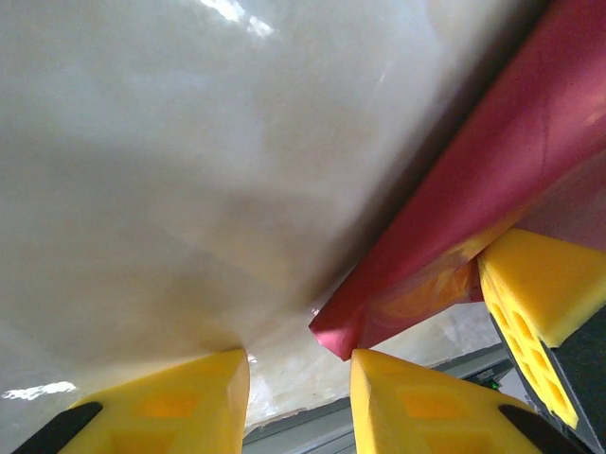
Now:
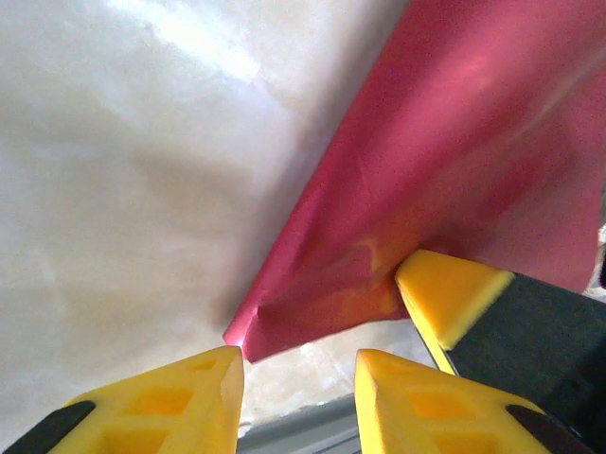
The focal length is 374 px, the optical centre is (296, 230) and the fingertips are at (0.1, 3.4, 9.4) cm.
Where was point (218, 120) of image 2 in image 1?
[363, 47]
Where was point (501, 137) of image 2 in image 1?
out of view
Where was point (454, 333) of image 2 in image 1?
[563, 328]
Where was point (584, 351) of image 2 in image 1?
out of view
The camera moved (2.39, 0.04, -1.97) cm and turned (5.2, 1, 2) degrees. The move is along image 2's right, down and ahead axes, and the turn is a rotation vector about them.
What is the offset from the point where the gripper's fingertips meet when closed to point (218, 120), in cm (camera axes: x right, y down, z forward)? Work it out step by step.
In image 1: (363, 47)
Lens distortion: small
Corrected for the turn = (363, 47) rotated by (-5.2, -1, -2) degrees = (348, 86)
Parallax in x = 348 - 218 = 130 px
Pixels from centre = 348 - 296 = 52 px
Depth = (focal length · move right - pixels from centre · move ahead) / parallax = (374 · 2.39 - 52 · (-1.97)) / 130 = (893.86 - (-102.44)) / 130 = 996.3 / 130 = 7.7 cm
Right of the camera = (x - centre x) · depth / focal length = (218 - 296) · 7.7 / 374 = -1.6 cm
Down from the camera = (y - centre y) · depth / focal length = (120 - 230) · 7.7 / 374 = -2.3 cm
From the fingertips = (right, down, depth) - fingertips = (-1.6, -2.3, 7.7) - (0.1, 3.4, 9.4) = (-1.7, -5.7, -1.7) cm
Between the fingers? no
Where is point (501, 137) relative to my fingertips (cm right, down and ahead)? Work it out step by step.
In image 1: out of view, so can't triangulate
Depth by eye ≈ 13.0 cm
Right of the camera = (x - centre x) · depth / focal length = (501 - 296) · 13.0 / 374 = 7.1 cm
Down from the camera = (y - centre y) · depth / focal length = (137 - 230) · 13.0 / 374 = -3.2 cm
From the fingertips = (right, down, depth) - fingertips = (7.1, -3.2, 13.0) - (0.1, 3.4, 9.4) = (7.0, -6.6, 3.6) cm
Between the fingers? no
